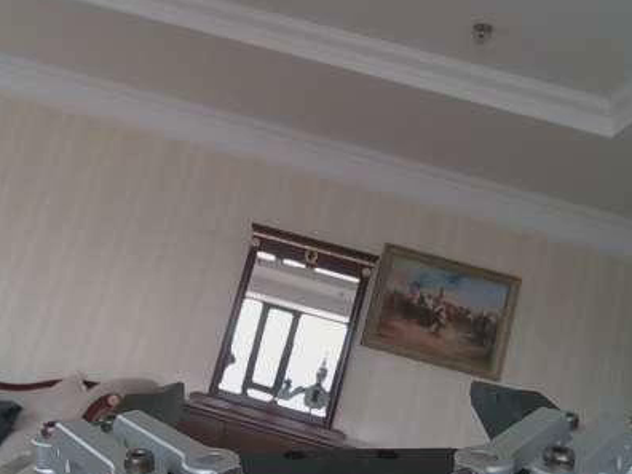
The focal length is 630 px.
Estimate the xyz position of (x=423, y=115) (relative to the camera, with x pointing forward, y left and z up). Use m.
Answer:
(3.078, -0.519, 0.584)

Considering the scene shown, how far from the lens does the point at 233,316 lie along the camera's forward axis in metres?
3.457

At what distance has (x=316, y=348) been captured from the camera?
347.6 centimetres

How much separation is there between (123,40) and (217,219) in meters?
1.096

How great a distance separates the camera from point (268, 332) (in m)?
3.472

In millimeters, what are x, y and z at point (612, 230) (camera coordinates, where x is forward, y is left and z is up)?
(3728, -1729, 34)

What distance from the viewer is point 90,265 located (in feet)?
11.598

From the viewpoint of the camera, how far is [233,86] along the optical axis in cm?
327.9

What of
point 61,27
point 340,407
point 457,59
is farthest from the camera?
point 340,407

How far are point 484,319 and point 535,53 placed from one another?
1582 mm

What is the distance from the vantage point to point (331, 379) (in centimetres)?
344.8

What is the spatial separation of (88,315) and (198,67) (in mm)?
1493

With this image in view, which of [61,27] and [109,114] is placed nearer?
[61,27]

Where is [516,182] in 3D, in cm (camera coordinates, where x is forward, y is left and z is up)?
(359.5, -112.8, 30.3)

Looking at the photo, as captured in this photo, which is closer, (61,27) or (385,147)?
(61,27)

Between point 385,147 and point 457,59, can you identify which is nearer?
point 457,59

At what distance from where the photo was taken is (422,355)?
3528mm

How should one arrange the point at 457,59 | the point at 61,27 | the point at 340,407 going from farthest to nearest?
the point at 340,407 > the point at 61,27 > the point at 457,59

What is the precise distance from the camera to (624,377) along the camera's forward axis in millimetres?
3561

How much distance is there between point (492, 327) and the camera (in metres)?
3.581

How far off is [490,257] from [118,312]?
2.142 meters

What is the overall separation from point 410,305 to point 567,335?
90.5 centimetres

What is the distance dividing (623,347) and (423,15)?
2.277 meters
